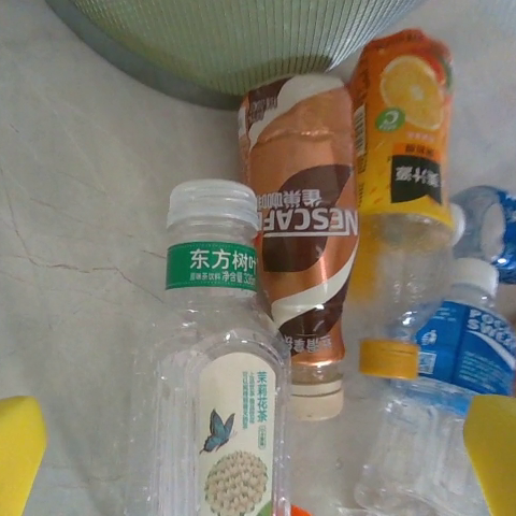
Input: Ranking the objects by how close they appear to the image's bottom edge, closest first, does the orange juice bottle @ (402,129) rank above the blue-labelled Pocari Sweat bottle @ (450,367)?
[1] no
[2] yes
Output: [1] no
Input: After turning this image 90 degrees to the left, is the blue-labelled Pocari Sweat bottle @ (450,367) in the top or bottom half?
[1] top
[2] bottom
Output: [1] top
